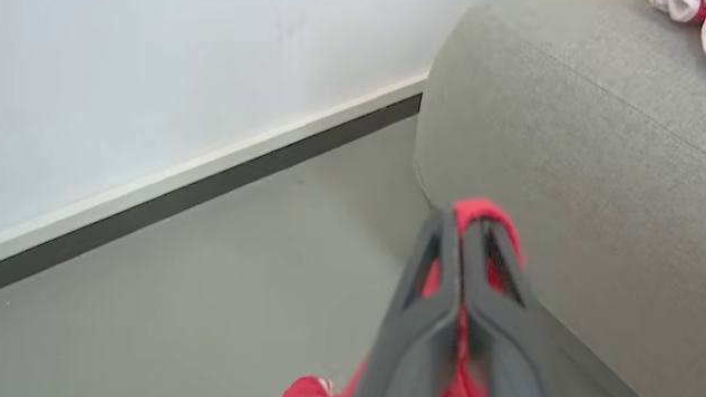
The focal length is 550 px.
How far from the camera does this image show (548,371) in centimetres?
6.9

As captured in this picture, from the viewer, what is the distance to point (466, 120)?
505 millimetres

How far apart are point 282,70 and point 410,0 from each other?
0.669ft

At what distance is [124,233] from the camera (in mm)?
708

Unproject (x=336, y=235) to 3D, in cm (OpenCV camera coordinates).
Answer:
(-2.0, 4.8, 71.6)

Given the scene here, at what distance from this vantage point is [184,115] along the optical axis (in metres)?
0.652

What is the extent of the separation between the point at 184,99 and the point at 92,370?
0.296m

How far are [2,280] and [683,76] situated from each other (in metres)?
0.708

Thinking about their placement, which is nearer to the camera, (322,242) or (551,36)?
(551,36)

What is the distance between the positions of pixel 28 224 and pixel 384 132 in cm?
47.0

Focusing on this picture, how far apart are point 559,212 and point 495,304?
1.293ft

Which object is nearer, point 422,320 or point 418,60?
point 422,320

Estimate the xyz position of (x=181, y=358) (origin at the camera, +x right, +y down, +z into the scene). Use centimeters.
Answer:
(-17.5, 16.6, 60.3)

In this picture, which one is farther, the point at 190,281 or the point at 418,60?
the point at 418,60

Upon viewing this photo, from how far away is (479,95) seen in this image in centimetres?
48.4

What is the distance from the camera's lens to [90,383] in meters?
0.585

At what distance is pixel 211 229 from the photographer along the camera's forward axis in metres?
0.723

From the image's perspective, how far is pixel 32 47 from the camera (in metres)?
0.517

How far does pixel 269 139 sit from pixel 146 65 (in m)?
0.189

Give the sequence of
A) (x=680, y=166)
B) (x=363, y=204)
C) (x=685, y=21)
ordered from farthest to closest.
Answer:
(x=363, y=204) > (x=685, y=21) > (x=680, y=166)

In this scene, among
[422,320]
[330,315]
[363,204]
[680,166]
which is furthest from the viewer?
[363,204]

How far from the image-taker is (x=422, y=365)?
7.4 cm

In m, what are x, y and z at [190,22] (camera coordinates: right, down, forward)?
(-0.164, -0.181, 0.584)
